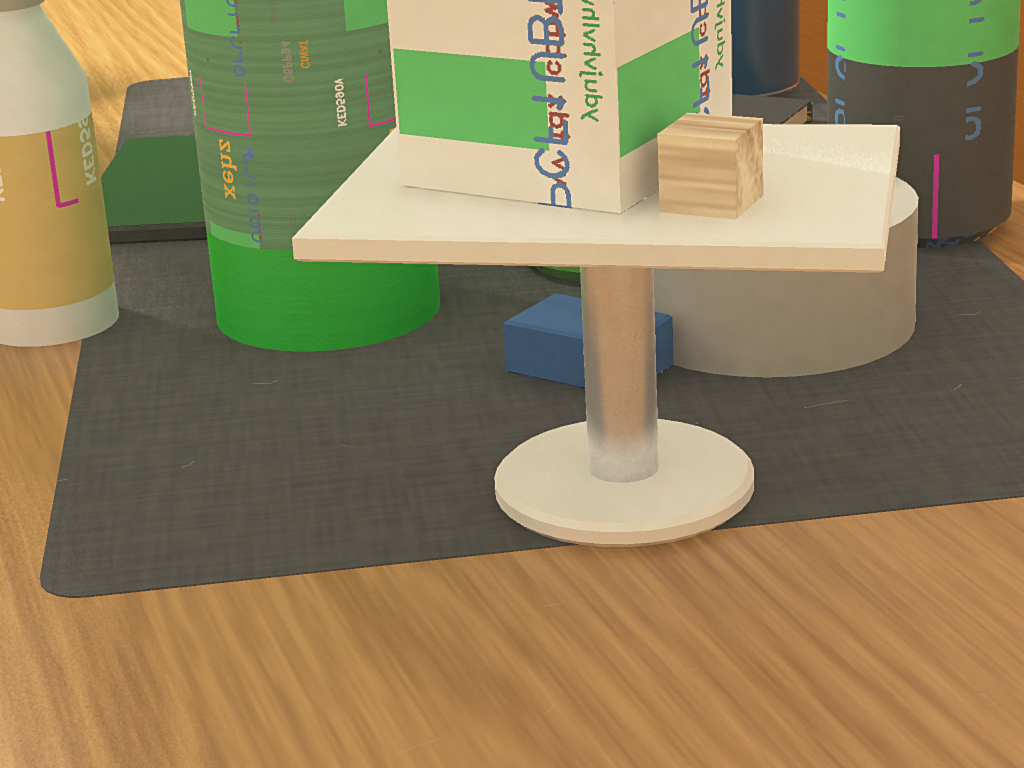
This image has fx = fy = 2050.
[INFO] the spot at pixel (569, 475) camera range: 63.4 centimeters
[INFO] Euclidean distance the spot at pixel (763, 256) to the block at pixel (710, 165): 3.2 centimeters
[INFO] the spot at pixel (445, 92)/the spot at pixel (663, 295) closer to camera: the spot at pixel (445, 92)
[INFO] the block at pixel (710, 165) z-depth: 55.6 centimeters
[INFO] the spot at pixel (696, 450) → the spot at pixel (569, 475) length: 4.3 centimeters
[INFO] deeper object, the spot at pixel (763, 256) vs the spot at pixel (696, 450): the spot at pixel (696, 450)
